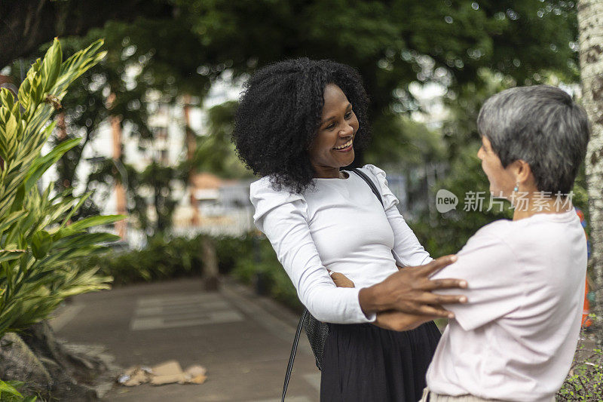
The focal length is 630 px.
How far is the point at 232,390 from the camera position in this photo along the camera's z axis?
16.9 feet

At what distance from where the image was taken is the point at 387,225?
6.21 feet

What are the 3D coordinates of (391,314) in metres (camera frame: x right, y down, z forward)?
(0.20, 0.25, 1.41)

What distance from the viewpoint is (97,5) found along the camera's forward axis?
16.9 ft

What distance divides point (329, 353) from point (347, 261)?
0.28 m

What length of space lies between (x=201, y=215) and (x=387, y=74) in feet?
60.0

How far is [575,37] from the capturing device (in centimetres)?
873

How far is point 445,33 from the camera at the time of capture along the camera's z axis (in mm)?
7559

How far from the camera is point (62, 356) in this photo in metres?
5.40

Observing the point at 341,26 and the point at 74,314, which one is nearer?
the point at 341,26

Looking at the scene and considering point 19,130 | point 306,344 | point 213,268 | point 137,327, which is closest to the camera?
point 19,130

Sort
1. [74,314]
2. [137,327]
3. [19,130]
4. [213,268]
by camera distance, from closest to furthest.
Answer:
[19,130] < [137,327] < [74,314] < [213,268]

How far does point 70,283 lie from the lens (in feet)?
13.5

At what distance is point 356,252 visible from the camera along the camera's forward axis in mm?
1792

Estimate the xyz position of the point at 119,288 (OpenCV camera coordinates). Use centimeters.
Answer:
(-381, 183, 1320)

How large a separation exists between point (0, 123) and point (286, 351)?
165 inches

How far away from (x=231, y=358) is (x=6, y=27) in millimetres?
3665

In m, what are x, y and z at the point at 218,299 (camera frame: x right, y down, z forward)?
(-1.42, 1.70, 10.85)

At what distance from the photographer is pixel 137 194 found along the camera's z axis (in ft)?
49.0

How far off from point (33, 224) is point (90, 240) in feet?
1.03

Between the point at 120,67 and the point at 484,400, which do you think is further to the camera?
the point at 120,67

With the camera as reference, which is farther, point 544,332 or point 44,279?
point 44,279

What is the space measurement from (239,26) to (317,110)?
6828mm
